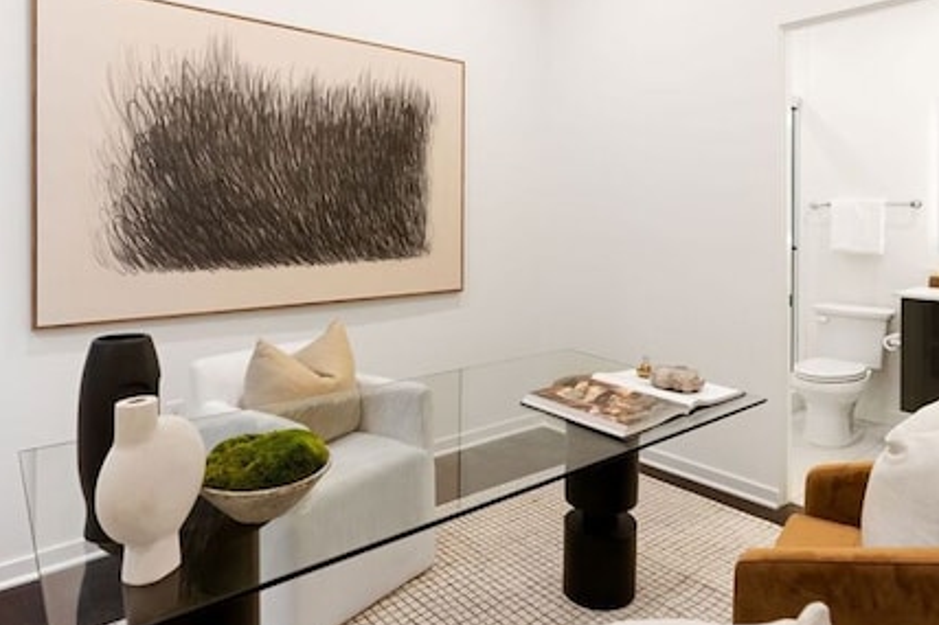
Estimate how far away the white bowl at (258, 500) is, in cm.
143.7
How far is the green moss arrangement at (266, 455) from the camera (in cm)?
154.1
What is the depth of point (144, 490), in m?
1.171
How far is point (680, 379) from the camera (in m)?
2.331
